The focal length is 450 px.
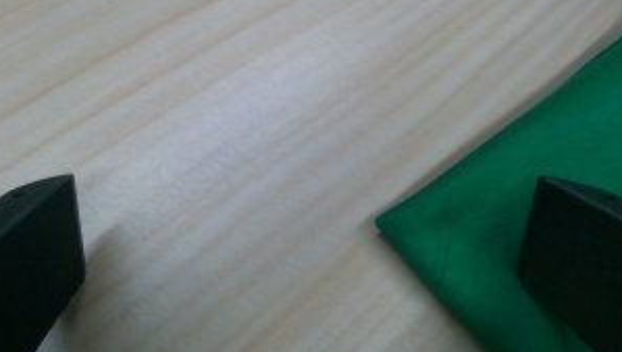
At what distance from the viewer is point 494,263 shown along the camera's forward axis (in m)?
0.093

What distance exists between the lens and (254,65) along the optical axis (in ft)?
0.400

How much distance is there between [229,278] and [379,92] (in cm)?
6.3

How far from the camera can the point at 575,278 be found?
8.1 centimetres

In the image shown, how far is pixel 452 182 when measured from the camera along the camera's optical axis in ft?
0.323

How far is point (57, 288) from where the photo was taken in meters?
0.070

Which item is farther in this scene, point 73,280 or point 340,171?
point 340,171

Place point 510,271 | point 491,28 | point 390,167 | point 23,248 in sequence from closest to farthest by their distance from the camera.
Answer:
1. point 23,248
2. point 510,271
3. point 390,167
4. point 491,28

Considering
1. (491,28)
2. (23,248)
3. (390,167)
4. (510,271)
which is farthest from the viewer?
(491,28)

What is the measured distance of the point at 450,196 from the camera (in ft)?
0.318

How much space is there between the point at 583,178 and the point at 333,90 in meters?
0.060

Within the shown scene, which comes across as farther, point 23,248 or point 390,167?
point 390,167

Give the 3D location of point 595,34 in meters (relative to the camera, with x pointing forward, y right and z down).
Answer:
(0.142, 0.084, -0.042)

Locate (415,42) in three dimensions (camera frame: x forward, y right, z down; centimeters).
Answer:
(13.2, 2.9, -3.8)

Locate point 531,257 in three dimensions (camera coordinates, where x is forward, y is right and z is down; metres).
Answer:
(0.090, 0.041, 0.015)

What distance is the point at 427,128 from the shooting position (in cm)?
12.0

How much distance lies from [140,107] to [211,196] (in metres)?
0.032

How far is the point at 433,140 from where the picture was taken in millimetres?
118

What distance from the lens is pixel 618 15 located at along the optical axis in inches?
5.76

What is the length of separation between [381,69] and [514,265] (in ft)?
0.199

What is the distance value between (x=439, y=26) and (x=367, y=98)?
0.036 meters

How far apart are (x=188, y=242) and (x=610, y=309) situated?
0.251 feet

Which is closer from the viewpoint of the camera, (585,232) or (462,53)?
(585,232)
